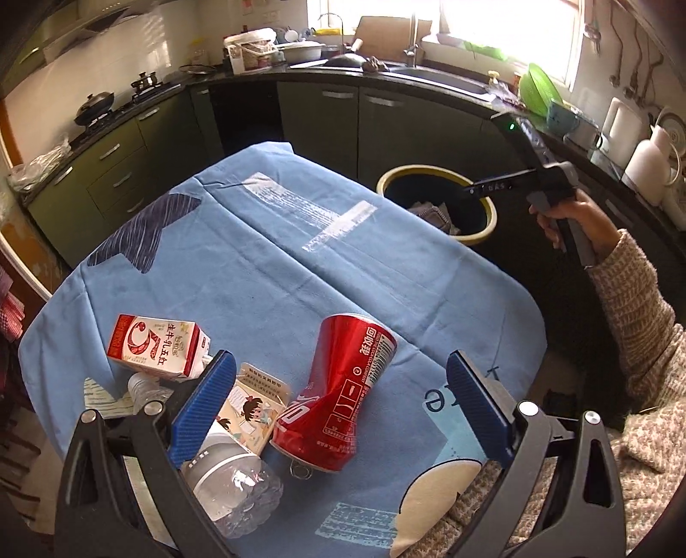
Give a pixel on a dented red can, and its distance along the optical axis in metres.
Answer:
[338,394], 0.147 metres

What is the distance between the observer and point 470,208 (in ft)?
1.618

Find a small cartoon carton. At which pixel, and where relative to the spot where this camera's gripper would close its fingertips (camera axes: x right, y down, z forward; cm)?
(253, 404), offset (-7.1, 6.5, 6.0)

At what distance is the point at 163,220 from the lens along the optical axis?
337 mm

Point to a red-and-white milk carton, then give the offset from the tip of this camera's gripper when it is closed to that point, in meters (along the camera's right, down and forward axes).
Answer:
[157,348], offset (-0.170, 0.027, 0.066)

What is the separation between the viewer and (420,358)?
228mm

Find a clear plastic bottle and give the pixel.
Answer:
(231, 480)

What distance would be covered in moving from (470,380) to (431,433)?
0.451 feet

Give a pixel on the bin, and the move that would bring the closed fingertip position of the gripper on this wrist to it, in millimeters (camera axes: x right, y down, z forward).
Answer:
(484, 206), offset (281, -181, 316)

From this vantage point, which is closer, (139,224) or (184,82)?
(139,224)

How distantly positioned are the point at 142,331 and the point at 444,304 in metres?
0.310

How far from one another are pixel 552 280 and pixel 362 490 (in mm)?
916

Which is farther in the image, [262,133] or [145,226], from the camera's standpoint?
[262,133]

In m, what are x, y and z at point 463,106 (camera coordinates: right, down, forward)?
(0.329, -0.469, 0.538)

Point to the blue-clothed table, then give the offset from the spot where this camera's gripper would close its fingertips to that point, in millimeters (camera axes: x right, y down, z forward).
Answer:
[299, 266], offset (-45, -51, 161)

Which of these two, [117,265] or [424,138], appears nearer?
[117,265]

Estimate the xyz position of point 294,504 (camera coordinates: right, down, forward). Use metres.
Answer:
(-0.036, 0.178, 0.152)

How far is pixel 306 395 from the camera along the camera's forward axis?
0.524 feet

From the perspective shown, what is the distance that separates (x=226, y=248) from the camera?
12.26 inches

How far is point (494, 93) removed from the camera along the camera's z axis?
2.012 ft

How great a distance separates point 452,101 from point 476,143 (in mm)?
138

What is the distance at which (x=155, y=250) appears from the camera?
313 millimetres

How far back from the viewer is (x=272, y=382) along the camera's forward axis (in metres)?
0.203
